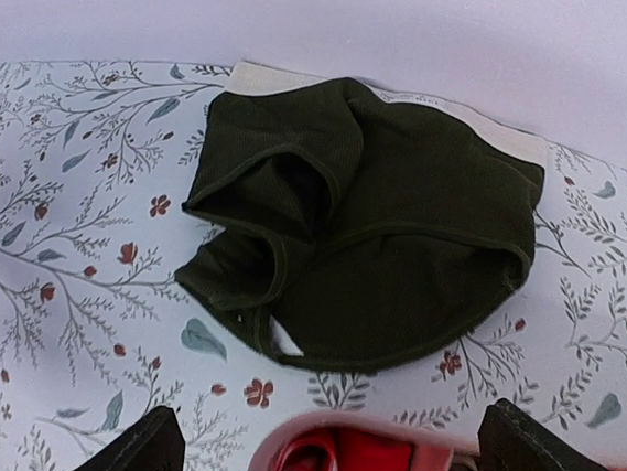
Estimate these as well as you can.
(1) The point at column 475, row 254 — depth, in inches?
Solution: 8.2 in
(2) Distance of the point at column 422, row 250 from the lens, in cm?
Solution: 21.4 cm
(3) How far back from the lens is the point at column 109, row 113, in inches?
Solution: 11.5 in
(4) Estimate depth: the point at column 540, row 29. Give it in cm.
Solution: 18.3 cm
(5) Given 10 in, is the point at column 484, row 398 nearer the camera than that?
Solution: yes
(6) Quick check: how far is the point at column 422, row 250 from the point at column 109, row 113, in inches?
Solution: 11.2 in
